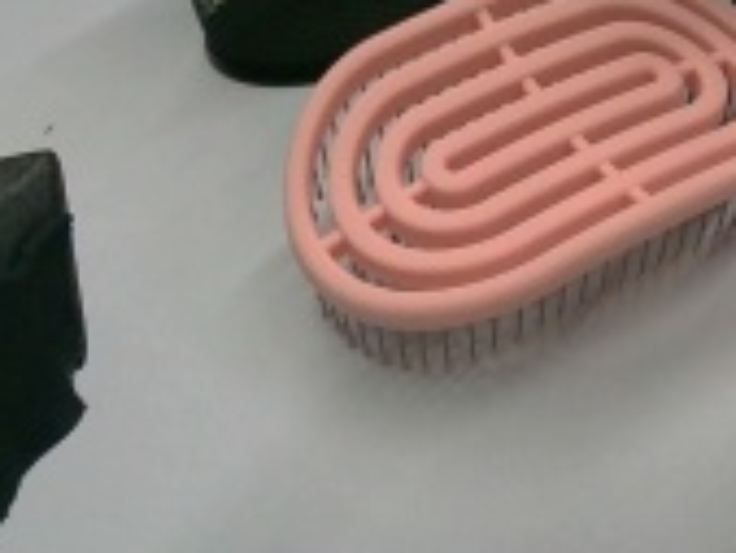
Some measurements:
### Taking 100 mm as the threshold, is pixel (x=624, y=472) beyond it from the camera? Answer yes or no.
Yes.

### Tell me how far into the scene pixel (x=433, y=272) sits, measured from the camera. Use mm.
180 mm.

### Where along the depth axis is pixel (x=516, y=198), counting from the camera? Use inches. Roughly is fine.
7 in.

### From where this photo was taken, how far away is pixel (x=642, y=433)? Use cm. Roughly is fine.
18 cm.

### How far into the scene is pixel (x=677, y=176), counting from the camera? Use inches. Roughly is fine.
7 in.

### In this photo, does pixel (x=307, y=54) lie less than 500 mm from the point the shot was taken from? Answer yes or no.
Yes.

